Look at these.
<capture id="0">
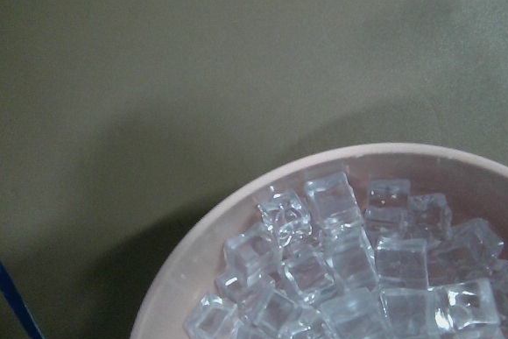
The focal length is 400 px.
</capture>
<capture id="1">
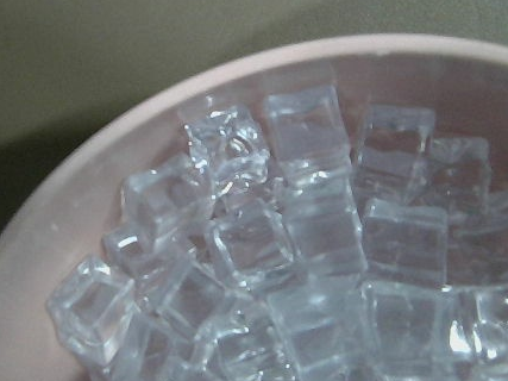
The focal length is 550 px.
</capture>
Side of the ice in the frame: right.
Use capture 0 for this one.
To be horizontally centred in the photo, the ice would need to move left.
